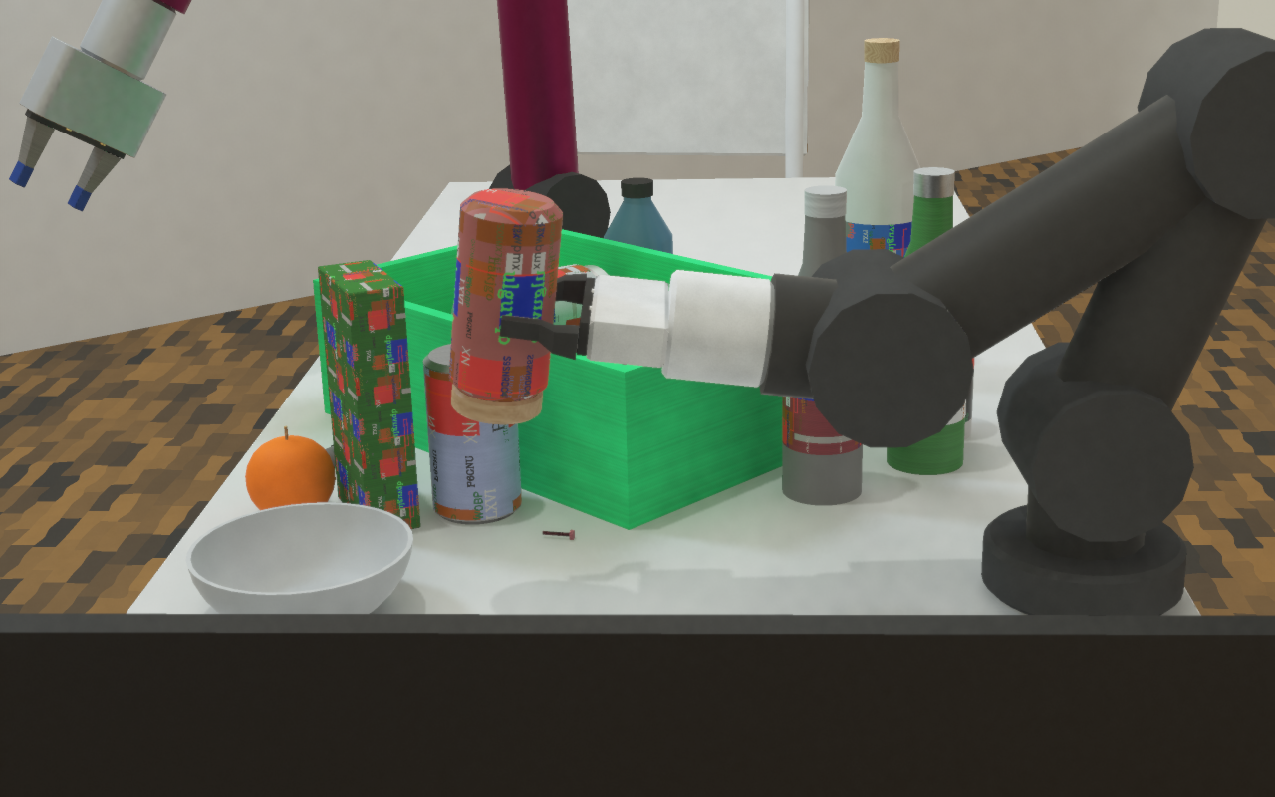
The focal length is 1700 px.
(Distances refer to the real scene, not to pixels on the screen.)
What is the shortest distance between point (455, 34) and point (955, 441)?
3.083 metres

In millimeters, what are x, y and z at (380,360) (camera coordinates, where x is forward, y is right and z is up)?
(1185, -180, 27)

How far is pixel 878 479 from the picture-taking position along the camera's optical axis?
1.303m

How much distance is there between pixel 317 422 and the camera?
57.35 inches

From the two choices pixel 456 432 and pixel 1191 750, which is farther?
pixel 456 432

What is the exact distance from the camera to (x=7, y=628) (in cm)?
81.7

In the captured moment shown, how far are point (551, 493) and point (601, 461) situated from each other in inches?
2.73

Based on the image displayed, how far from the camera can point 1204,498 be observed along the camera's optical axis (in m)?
2.793

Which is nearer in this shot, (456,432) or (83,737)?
(83,737)

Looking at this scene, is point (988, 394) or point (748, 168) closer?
point (988, 394)

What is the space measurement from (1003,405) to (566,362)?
1.028ft

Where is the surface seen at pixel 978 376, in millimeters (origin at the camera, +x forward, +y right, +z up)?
(1532, 308, 20)

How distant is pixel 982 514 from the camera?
1235 mm

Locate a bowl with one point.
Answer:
(302, 560)

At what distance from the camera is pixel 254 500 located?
1239 millimetres

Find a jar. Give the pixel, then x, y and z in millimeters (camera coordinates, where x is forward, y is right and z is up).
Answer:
[496, 287], at (1018, -85, 67)

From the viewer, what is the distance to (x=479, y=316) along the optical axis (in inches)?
40.45

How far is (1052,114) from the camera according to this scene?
5509mm

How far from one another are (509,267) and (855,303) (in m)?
0.206
